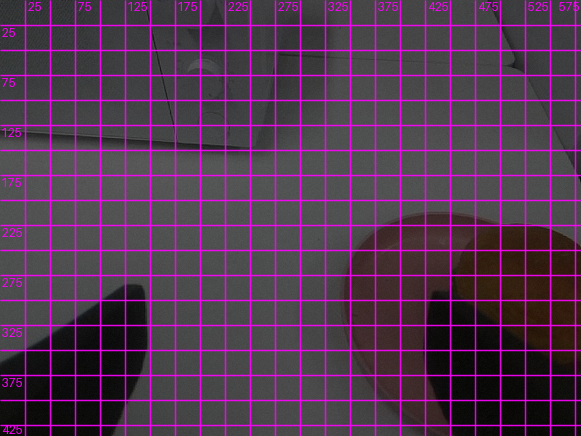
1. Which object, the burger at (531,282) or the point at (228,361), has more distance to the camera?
the point at (228,361)
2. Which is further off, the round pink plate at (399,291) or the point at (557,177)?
the point at (557,177)
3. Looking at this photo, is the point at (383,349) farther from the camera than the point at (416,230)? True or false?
false
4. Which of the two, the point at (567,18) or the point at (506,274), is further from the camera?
the point at (567,18)
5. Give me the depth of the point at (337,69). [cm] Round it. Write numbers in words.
sixty-six centimetres
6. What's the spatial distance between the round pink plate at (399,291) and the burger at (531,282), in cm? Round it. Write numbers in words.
twelve centimetres
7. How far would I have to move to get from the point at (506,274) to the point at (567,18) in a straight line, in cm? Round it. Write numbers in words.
forty-two centimetres
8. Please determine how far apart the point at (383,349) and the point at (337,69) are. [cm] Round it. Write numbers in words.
forty-three centimetres
